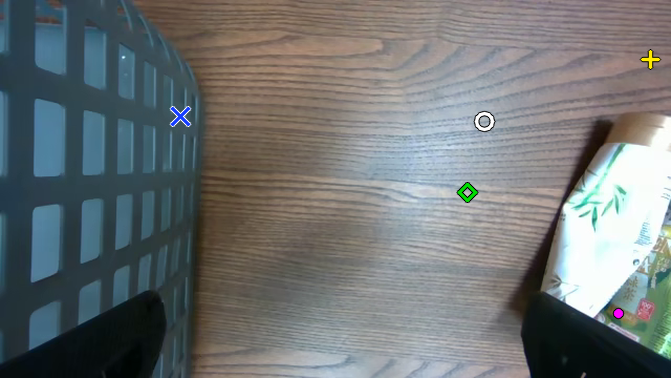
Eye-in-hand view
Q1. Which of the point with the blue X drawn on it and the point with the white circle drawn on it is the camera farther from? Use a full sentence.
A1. Of the point with the blue X drawn on it and the point with the white circle drawn on it, the more distant from the viewpoint is the point with the white circle drawn on it.

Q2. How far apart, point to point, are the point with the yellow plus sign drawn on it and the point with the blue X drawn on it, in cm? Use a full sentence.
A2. Measured point to point, the point with the yellow plus sign drawn on it and the point with the blue X drawn on it are 38.8 centimeters apart.

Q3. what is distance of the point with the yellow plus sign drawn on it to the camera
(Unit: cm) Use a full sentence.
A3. From the lens, the point with the yellow plus sign drawn on it is about 28.9 centimeters away.

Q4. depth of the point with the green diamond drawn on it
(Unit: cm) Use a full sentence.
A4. By my estimate, the point with the green diamond drawn on it is 30.1 centimeters from the camera.

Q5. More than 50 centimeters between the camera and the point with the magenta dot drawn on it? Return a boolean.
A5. False

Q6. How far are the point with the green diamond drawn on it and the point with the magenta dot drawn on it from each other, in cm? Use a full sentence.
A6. Between the point with the green diamond drawn on it and the point with the magenta dot drawn on it, the distance is 15.4 centimeters.

